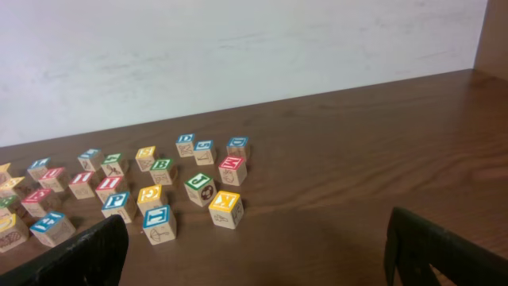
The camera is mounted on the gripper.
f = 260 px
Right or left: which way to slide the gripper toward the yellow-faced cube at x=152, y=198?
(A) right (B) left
(B)
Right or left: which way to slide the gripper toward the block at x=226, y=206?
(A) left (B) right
(A)
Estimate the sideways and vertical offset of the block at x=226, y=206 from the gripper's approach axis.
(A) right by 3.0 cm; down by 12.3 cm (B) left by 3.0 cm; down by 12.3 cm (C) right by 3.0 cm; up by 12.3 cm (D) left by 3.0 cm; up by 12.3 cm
(B)
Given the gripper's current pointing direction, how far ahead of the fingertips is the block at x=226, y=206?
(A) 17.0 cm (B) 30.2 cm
(A)
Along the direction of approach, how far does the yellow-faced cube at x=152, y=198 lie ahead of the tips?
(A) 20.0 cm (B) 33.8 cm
(A)
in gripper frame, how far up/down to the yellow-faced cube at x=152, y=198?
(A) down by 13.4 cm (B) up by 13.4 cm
(A)
